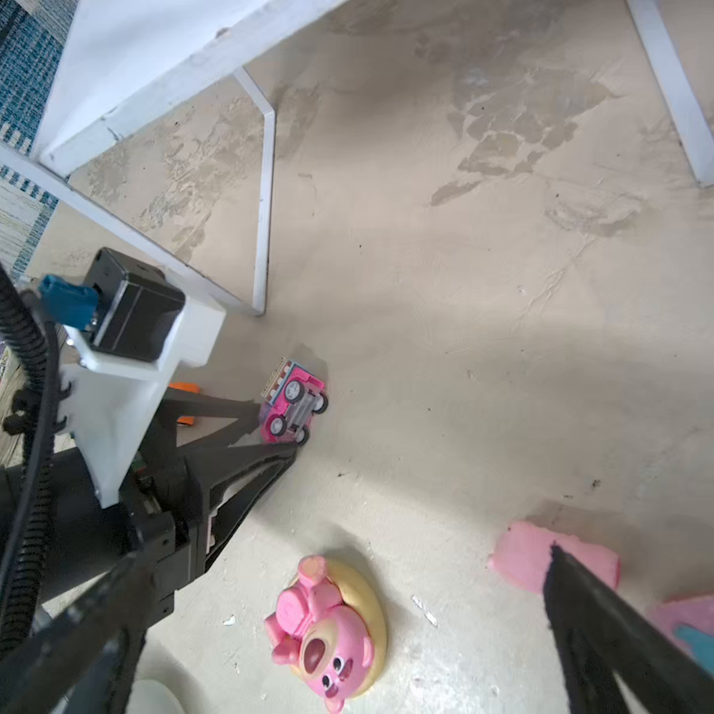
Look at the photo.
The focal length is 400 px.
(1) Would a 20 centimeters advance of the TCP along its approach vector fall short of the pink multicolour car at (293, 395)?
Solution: nope
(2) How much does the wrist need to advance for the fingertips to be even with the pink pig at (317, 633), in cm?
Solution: 5.0 centimeters
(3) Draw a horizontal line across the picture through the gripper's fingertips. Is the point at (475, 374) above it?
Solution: yep
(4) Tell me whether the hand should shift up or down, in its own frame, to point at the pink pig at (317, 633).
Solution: down
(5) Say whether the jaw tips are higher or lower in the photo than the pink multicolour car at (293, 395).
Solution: lower
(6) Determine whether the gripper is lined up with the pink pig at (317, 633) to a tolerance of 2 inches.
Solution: nope
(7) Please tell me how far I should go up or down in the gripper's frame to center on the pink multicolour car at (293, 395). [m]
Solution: 0.054 meters down
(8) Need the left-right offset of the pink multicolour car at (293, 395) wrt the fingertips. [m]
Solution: 0.033 meters to the left
